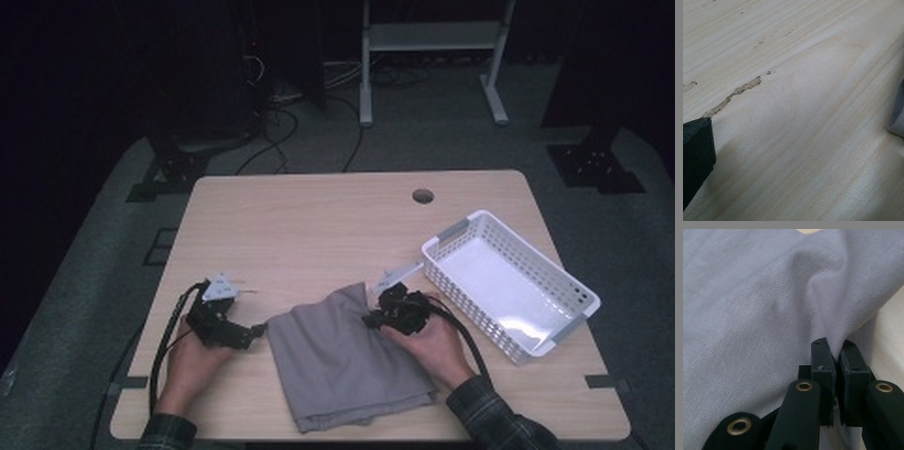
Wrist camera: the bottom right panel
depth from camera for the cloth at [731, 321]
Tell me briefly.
I'd estimate 0.10 m.
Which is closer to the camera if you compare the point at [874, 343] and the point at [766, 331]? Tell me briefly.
The point at [766, 331] is in front.
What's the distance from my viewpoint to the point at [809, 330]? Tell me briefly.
It's about 0.10 m away.
